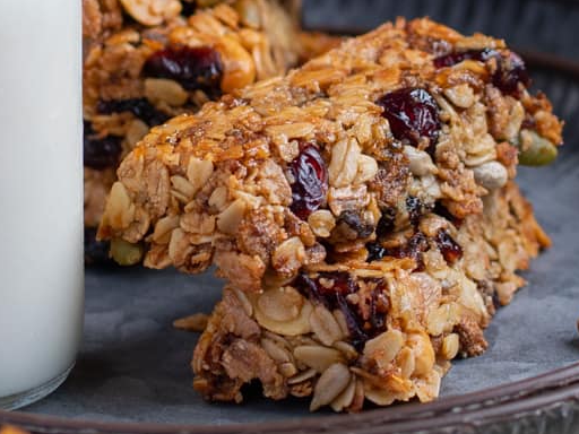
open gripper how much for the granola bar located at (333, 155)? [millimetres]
41

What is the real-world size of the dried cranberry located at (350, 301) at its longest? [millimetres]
21

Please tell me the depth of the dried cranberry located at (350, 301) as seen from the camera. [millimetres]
590

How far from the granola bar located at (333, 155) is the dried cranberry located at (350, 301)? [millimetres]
34

